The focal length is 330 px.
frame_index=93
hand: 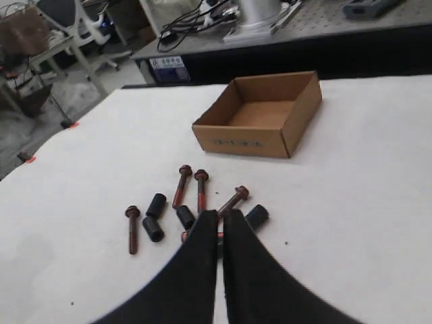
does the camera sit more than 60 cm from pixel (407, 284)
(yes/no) no
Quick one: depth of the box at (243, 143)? about 45.6 cm
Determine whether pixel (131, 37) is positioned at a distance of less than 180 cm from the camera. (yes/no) no
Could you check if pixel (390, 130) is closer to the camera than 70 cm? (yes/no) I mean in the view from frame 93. yes
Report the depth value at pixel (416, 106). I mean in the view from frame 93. about 42.2 cm
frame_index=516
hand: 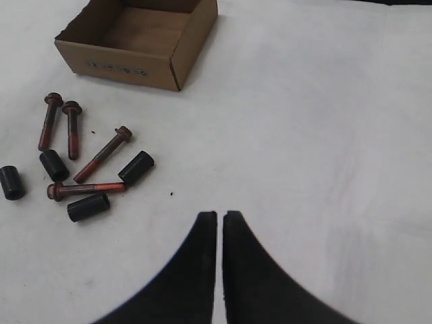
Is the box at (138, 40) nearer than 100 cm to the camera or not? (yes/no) yes
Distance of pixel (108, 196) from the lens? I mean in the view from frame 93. about 51.3 cm
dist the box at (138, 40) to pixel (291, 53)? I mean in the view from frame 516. about 20.1 cm
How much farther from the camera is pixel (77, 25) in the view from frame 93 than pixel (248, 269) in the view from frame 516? 304.7 cm
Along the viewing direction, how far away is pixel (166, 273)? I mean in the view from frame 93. about 7.7 cm
